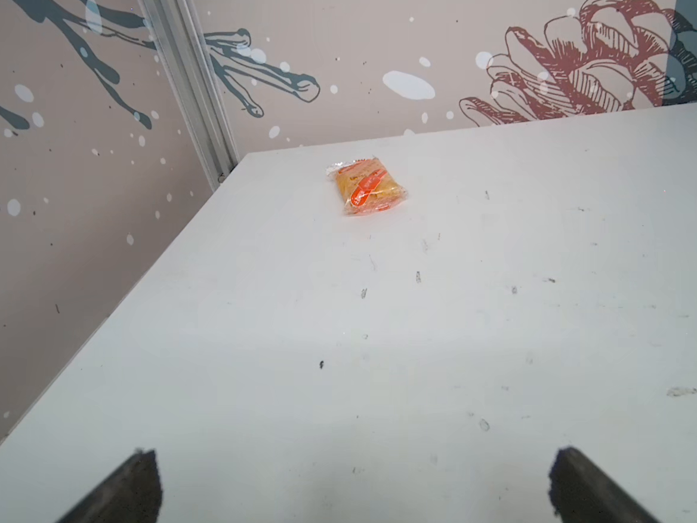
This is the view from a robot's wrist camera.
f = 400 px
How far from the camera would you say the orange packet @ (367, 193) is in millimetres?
~358 mm

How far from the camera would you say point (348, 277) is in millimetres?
~300 mm

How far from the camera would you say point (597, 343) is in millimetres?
~218 mm

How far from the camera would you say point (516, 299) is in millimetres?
~252 mm

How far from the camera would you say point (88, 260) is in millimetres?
~379 mm

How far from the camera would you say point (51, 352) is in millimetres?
~343 mm

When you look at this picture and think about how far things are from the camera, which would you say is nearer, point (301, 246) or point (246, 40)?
point (301, 246)

